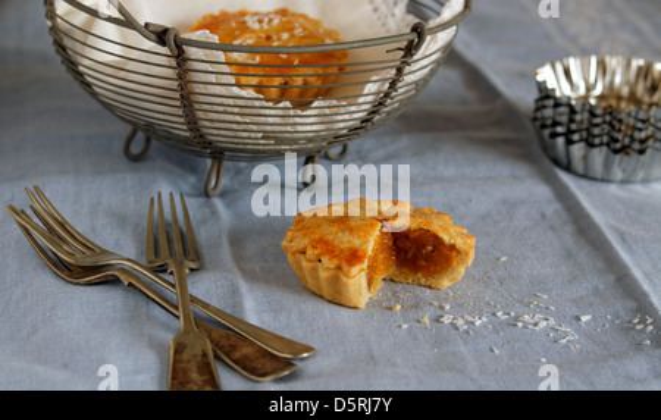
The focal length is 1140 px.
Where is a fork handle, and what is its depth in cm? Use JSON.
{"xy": [232, 320], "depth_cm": 45.3}
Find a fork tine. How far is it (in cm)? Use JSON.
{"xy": [190, 232], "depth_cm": 51.5}
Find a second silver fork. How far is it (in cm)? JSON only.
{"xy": [188, 335], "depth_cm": 44.1}
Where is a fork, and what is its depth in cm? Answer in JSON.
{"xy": [106, 257], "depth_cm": 47.9}
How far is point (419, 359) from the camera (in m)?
0.446
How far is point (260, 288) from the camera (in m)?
0.487
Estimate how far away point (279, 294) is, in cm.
48.3
